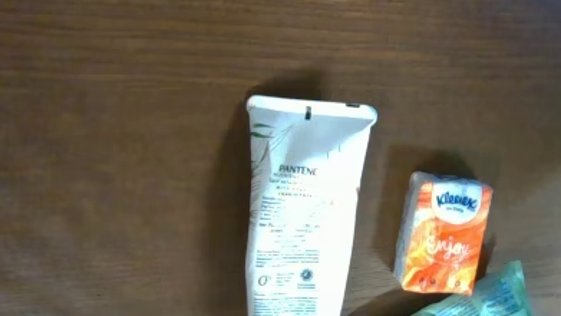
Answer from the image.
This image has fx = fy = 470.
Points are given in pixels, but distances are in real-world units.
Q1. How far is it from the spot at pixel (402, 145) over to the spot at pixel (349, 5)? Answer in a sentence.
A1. The spot at pixel (349, 5) lies at a distance from the spot at pixel (402, 145) of about 93 millimetres.

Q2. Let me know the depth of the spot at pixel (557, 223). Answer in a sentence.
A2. In this image, the depth of the spot at pixel (557, 223) is roughly 320 millimetres.

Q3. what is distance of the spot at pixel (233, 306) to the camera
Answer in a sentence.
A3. The distance between the lens and the spot at pixel (233, 306) is 307 millimetres.

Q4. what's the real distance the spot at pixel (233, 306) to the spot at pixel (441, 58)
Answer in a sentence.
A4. The spot at pixel (233, 306) and the spot at pixel (441, 58) sit about 209 millimetres from each other.

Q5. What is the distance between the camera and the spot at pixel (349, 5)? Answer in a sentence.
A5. The distance between the camera and the spot at pixel (349, 5) comes out to 279 millimetres.

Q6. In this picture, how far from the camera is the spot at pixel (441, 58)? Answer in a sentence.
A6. Measured from the camera, the spot at pixel (441, 58) is 290 millimetres away.

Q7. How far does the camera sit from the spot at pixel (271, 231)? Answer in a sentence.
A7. Relative to the camera, the spot at pixel (271, 231) sits at a depth of 266 millimetres.

